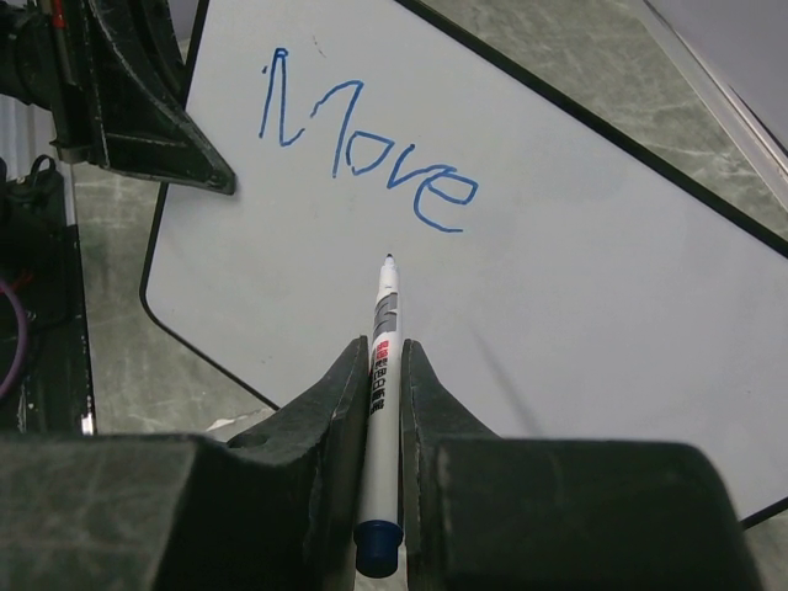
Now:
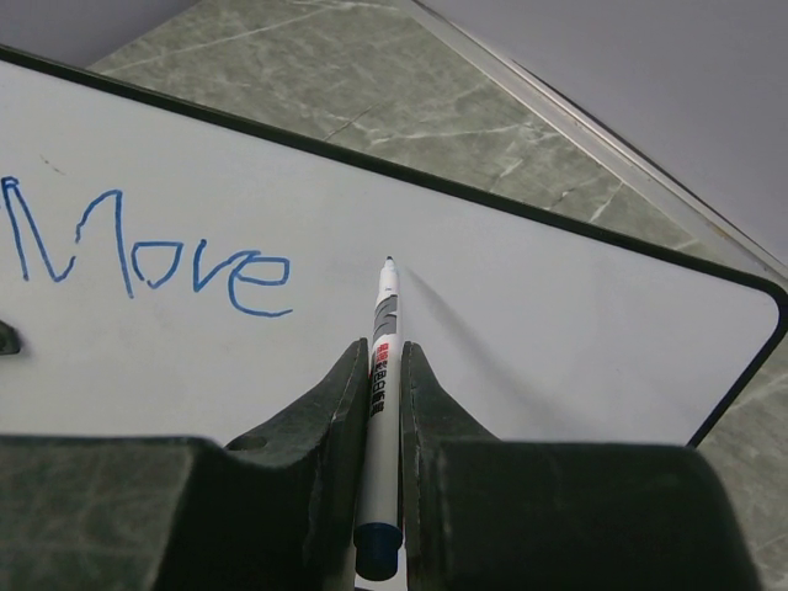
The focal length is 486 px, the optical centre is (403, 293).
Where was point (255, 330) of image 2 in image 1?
[423, 239]
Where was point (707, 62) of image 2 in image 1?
out of view
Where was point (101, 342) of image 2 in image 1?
[294, 208]
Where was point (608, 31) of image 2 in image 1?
out of view
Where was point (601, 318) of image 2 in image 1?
[758, 339]
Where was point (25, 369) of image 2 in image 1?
[229, 211]
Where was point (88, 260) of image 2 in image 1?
[313, 135]
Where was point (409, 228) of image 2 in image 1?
[600, 189]
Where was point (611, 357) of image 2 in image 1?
[752, 383]
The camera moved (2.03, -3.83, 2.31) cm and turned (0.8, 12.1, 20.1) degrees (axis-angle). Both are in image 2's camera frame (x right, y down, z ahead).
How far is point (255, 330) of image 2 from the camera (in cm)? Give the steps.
In image 1: (423, 239)
Lens distortion: small
With the camera's turn undone = (423, 239) rotated by (-0.8, -12.1, -20.1) degrees = (303, 259)
Shift in y = 259 - 330 = -71 px
Pixels from centre = 259 - 293 = -34 px
Depth = (focal length * move down - pixels from centre * move ahead) / shift = (486 * (-3.83) - (-34) * 2.31) / (-71) = (-1861.38 - (-78.54)) / (-71) = -1782.84 / (-71) = 25.1 cm
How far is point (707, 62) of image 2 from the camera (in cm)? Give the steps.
In image 1: out of view, so can't triangulate
Depth by eye ~ 40.6 cm
